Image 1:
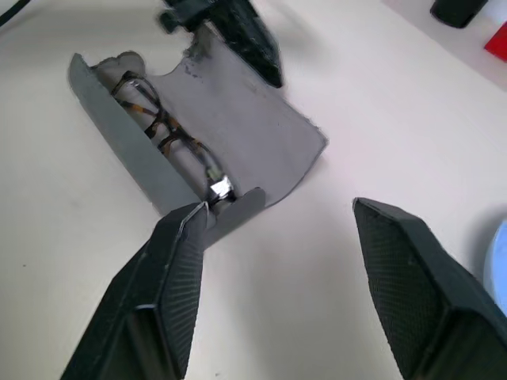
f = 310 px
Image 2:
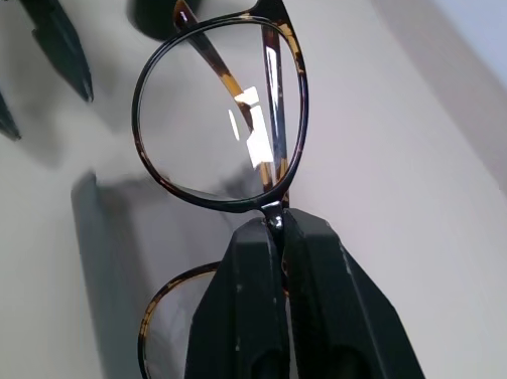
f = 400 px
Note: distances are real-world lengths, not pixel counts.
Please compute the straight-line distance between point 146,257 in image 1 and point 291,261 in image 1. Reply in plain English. Going straight from point 146,257 in image 1 to point 291,261 in image 1 covers 138 millimetres.
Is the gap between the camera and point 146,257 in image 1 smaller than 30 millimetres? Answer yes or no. No
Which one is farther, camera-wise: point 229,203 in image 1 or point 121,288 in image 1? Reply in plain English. Between point 229,203 in image 1 and point 121,288 in image 1, the more distant from the lens is point 229,203 in image 1.
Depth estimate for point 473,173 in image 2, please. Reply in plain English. The image puts point 473,173 in image 2 at a depth of 454 millimetres.
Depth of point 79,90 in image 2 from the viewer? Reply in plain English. Point 79,90 in image 2 appears at a camera distance of 241 millimetres.
